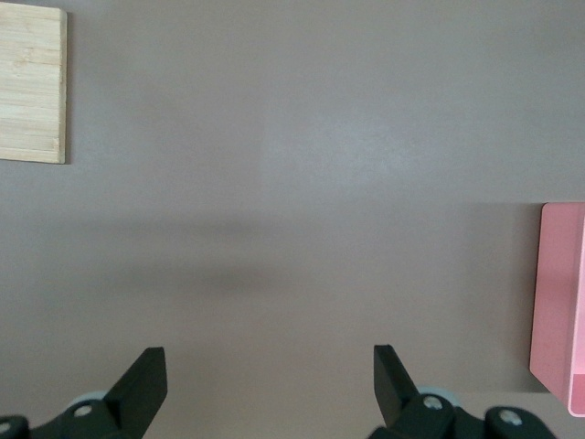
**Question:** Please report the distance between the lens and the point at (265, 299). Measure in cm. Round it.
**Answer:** 60 centimeters

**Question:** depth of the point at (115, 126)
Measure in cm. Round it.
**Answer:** 57 centimeters

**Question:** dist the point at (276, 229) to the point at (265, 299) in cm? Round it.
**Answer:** 12 centimeters

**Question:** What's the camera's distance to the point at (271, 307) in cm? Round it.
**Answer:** 61 centimeters

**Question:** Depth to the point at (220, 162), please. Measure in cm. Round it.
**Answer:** 58 centimeters

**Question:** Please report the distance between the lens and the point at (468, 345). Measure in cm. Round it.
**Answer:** 61 centimeters

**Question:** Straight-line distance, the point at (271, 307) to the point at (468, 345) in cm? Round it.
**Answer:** 35 centimeters

